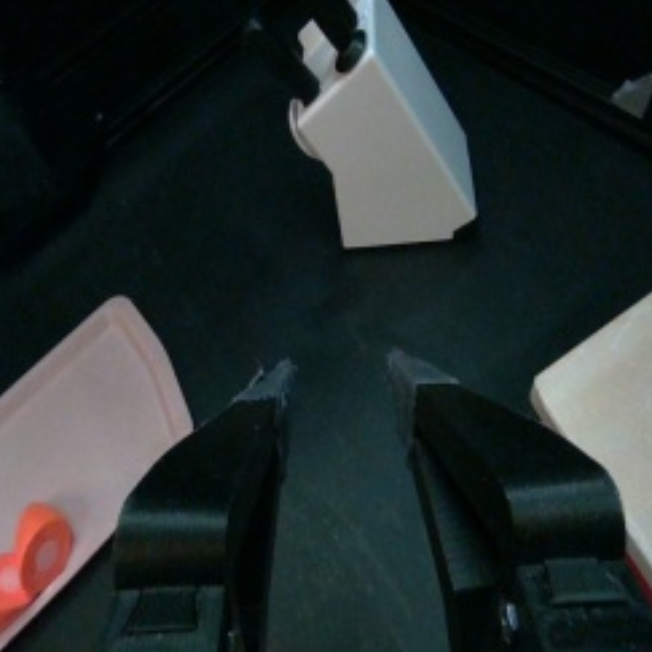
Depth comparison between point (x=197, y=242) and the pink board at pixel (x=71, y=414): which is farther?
point (x=197, y=242)
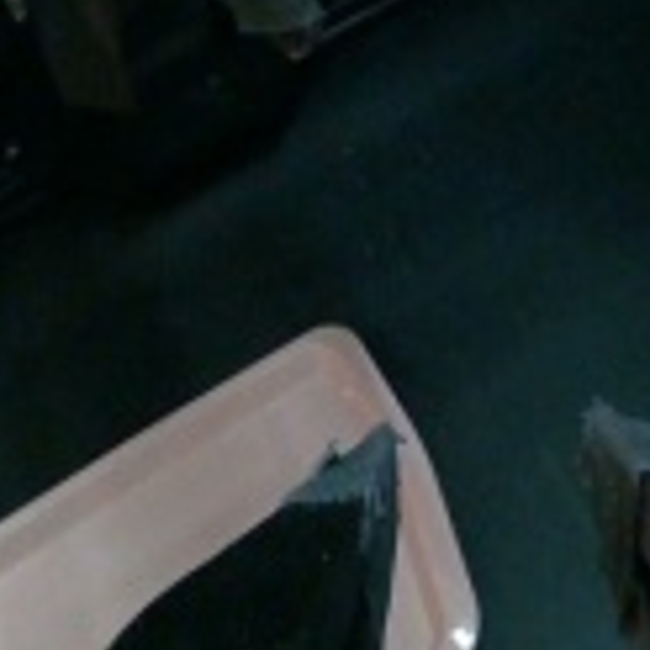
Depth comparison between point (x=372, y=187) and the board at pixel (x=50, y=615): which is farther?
point (x=372, y=187)
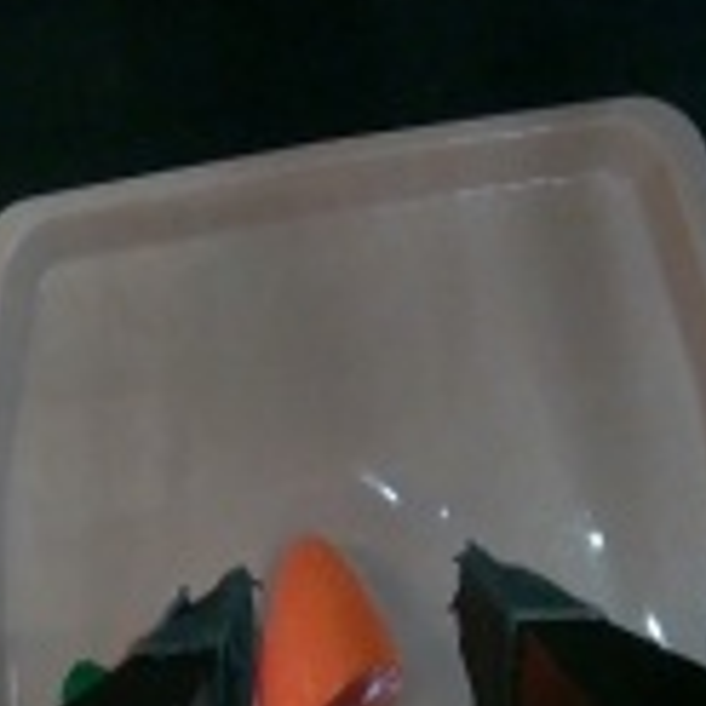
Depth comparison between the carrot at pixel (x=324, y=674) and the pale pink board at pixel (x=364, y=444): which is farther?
the pale pink board
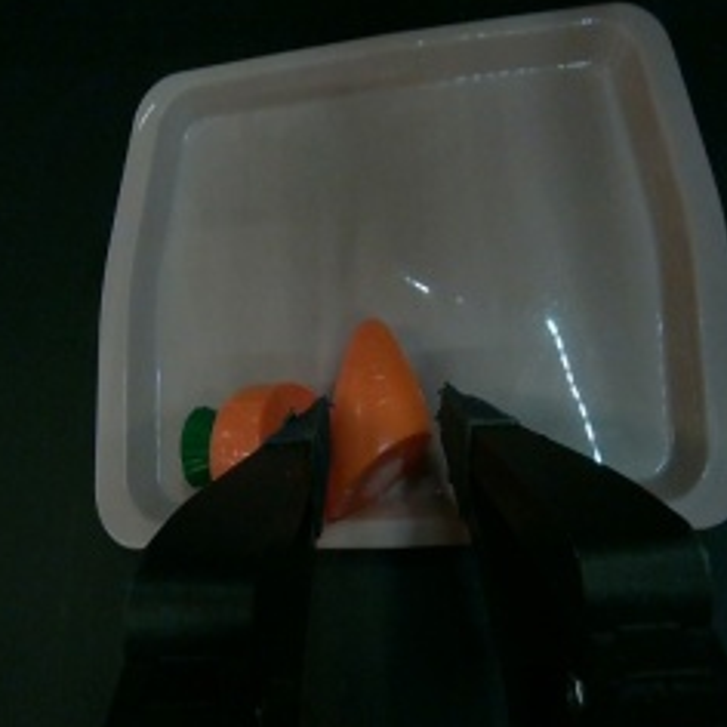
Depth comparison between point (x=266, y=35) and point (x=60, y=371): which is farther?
point (x=266, y=35)
